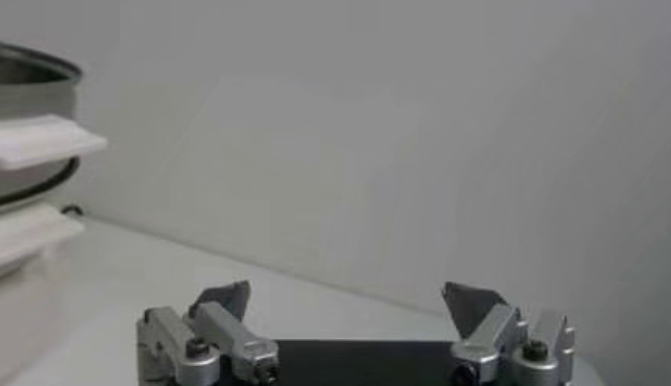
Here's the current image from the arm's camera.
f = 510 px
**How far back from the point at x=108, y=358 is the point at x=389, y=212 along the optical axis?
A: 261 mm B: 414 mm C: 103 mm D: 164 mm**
D

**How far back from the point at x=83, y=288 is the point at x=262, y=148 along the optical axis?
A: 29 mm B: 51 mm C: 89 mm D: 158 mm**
C

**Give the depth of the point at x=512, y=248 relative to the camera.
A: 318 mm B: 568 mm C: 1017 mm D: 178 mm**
B

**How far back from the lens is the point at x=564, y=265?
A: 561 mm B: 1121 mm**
A

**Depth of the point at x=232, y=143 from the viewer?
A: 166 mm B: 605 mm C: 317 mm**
B

